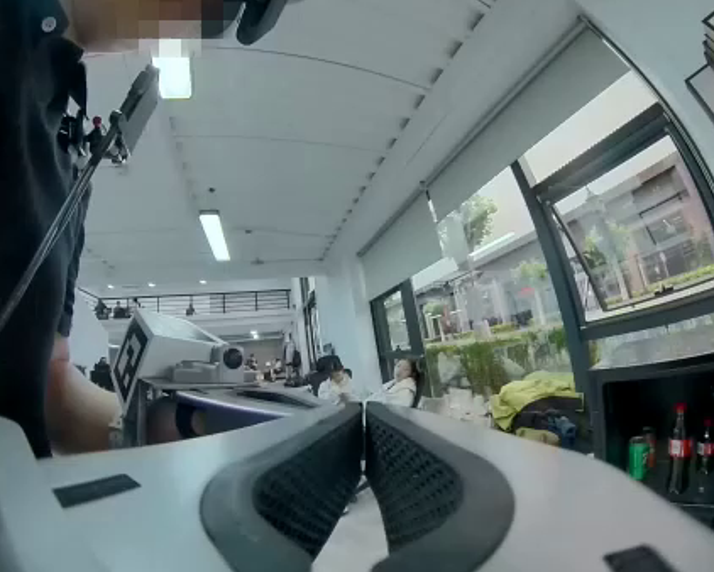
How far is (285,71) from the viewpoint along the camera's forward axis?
1.284m

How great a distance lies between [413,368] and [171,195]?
279.5cm

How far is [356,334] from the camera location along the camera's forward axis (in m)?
3.441

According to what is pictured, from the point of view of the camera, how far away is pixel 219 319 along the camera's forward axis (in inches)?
180.34

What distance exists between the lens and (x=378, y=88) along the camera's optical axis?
1.512 m

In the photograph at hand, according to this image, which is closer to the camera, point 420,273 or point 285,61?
point 285,61

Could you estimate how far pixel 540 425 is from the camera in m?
1.091

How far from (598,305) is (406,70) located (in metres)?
1.878

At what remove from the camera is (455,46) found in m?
1.204

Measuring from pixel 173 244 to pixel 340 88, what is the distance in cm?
284.1

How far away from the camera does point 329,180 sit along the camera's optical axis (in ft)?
8.071

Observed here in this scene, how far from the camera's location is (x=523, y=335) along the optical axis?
159.7cm

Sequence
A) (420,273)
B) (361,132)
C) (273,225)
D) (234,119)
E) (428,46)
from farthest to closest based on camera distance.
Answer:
(273,225) > (420,273) > (361,132) > (234,119) > (428,46)

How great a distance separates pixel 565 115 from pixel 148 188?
324.8 cm

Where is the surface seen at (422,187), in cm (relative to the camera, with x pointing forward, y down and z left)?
(221.2, -91.0, -59.8)

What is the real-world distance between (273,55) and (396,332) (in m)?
2.899

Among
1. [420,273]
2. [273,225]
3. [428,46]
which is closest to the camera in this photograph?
[428,46]

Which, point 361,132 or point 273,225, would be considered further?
point 273,225

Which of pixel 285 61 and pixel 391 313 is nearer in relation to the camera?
pixel 285 61

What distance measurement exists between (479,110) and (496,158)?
365 millimetres

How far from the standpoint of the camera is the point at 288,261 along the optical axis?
4240 mm

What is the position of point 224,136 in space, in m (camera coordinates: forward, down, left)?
(1.671, -1.146, 1.031)

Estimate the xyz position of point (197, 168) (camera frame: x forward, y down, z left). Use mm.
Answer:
(1912, -1020, 1409)
